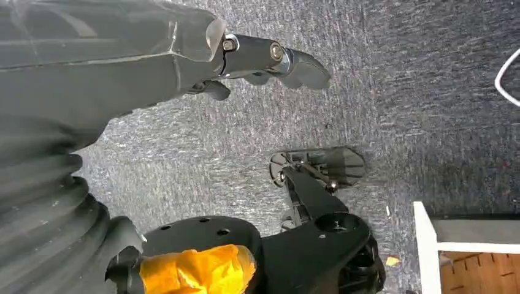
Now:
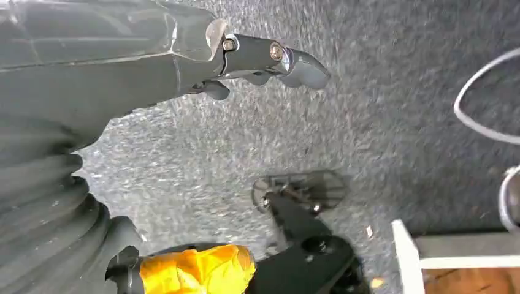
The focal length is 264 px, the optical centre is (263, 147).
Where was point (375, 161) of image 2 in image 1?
[399, 139]
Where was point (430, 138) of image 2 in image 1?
[463, 115]
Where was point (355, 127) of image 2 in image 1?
[380, 101]
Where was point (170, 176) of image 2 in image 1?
[190, 147]
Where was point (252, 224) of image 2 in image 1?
[269, 197]
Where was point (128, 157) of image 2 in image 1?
[150, 128]
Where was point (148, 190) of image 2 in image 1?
[169, 160]
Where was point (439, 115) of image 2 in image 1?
[476, 90]
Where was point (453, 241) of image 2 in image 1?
[477, 225]
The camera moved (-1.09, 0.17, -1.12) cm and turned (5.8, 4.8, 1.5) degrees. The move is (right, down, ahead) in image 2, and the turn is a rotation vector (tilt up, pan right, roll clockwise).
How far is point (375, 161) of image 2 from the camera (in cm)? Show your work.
Same point in image 1: (399, 139)
Lens distortion: small
Corrected for the turn = (399, 139) rotated by (-5.8, -4.8, -1.5) degrees = (372, 162)
Shift in x = 372 − 375 = -3 px, too small to triangulate
Depth ≈ 70.6 cm
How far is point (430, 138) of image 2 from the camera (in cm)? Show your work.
Same point in image 1: (463, 115)
Lens distortion: small
Corrected for the turn = (463, 115) rotated by (-5.8, -4.8, -1.5) degrees = (428, 138)
Shift in x = 428 − 430 = -2 px, too small to triangulate
Depth ≈ 65.5 cm
